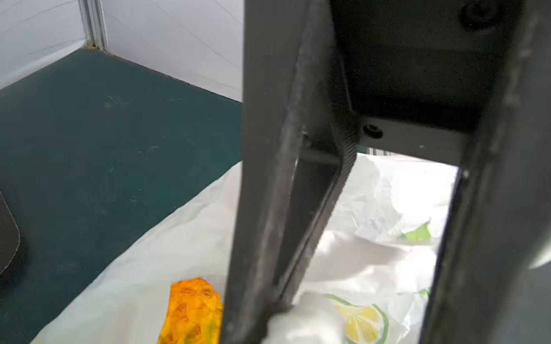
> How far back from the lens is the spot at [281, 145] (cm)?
About 6.4 centimeters from the camera.
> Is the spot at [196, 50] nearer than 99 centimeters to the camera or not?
yes
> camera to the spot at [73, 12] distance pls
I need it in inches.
I'd estimate 25.6 inches.
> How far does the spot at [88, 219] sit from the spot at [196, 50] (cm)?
Close to 43.6 centimeters.
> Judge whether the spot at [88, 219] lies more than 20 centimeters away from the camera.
yes
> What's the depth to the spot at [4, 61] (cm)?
Around 55.2 centimeters.
